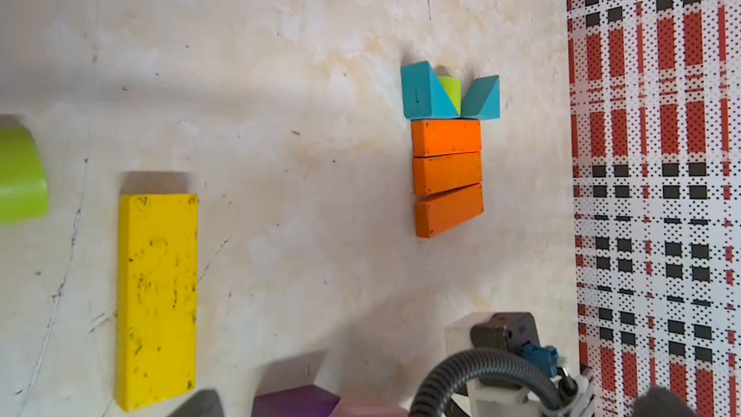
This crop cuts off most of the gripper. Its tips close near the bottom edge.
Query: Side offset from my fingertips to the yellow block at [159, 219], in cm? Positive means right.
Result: -12
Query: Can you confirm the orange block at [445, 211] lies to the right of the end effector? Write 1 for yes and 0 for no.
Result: 1
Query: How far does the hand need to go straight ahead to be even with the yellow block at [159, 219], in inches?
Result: 4
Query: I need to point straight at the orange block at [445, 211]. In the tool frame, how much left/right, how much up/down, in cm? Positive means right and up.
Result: 2, -11
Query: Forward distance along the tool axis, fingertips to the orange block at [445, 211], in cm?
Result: 25
